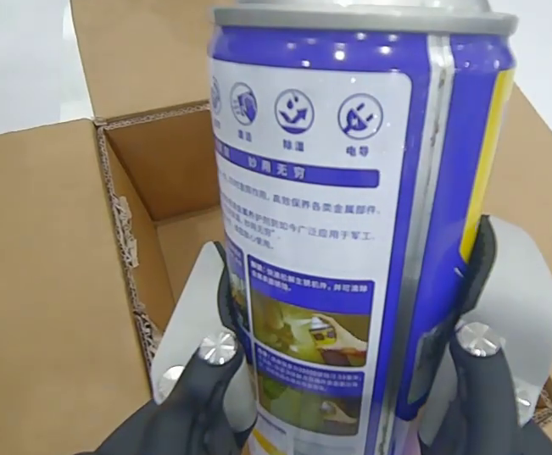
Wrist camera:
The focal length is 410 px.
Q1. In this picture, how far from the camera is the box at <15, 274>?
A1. 26.0 centimetres.

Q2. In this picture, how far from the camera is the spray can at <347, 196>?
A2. 7.5 centimetres.

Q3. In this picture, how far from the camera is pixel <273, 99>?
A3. 7.3 centimetres.

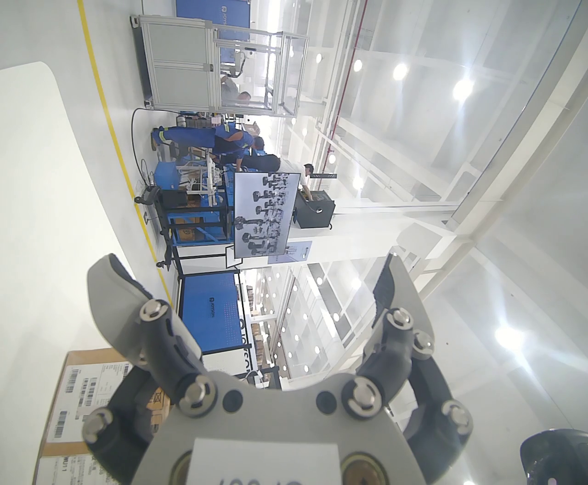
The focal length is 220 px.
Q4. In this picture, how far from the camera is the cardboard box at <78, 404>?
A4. 26.9 centimetres.

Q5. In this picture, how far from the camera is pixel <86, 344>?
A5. 36.3 centimetres.

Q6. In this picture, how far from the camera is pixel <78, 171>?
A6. 36.6 centimetres.

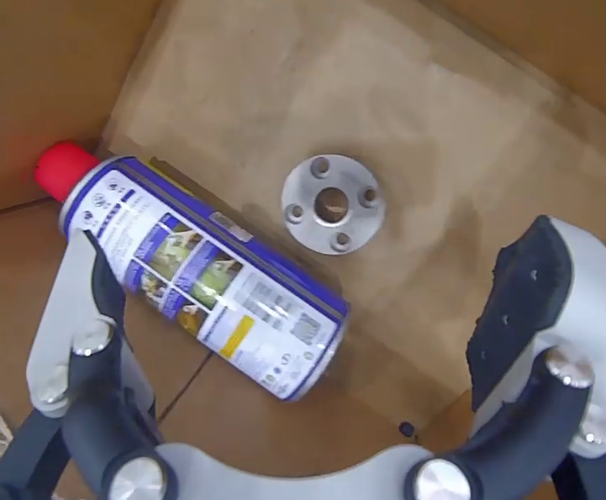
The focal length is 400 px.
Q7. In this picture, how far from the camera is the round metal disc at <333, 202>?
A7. 22.3 centimetres.

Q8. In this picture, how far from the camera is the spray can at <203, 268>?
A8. 20.5 centimetres.

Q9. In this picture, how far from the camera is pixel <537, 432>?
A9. 6.3 centimetres.

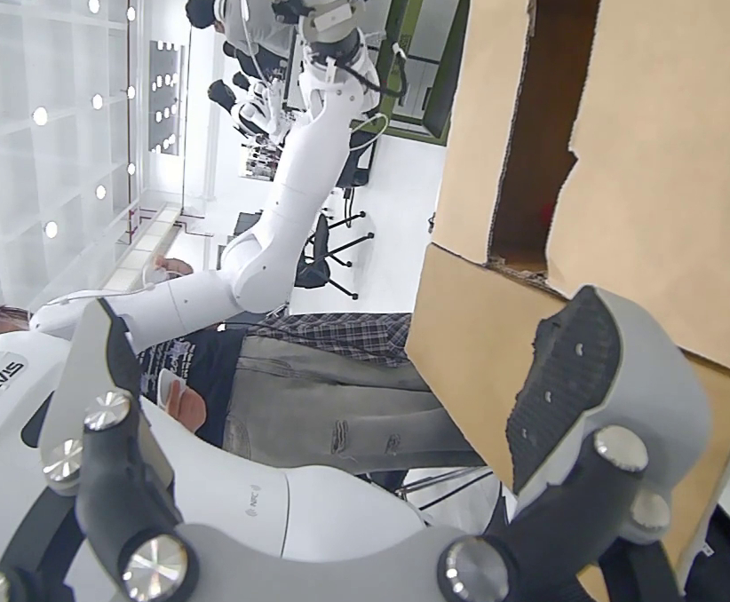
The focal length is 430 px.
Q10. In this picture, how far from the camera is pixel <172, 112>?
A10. 599.3 centimetres.

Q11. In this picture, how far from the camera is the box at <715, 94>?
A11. 15.8 centimetres.

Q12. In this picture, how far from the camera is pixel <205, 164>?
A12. 617.7 centimetres.

